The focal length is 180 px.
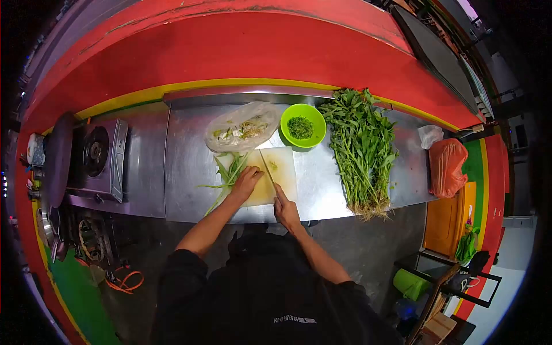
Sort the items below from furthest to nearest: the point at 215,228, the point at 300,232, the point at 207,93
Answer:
the point at 207,93, the point at 300,232, the point at 215,228

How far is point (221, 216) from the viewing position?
0.47m

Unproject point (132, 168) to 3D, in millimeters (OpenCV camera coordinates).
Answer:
(-619, -18, 586)

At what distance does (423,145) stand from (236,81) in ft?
3.41

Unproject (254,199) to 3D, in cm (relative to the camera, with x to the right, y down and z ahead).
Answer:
(-7.3, 9.7, 63.8)

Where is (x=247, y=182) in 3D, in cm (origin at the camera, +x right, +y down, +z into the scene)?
(-8.2, 2.9, 54.4)

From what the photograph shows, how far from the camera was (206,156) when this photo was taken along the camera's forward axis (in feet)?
2.07

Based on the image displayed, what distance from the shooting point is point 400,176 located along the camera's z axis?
0.73 metres

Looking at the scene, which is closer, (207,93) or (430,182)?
(207,93)

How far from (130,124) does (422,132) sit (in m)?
1.55

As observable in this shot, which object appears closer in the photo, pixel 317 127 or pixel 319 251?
pixel 319 251

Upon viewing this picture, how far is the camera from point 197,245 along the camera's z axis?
366 mm

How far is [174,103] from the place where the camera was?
2.086 ft

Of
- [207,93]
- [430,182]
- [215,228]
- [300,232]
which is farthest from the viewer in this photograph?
[430,182]

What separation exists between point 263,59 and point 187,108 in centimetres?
37.3

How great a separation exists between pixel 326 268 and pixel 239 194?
0.34 m

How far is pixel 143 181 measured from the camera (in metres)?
0.59

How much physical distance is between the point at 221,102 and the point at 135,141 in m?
0.44

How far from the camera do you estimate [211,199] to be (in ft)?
2.02

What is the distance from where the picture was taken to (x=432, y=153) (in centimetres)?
72.5

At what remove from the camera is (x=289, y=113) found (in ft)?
2.17

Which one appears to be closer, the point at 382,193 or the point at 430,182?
the point at 382,193

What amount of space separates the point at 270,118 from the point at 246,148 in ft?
0.47
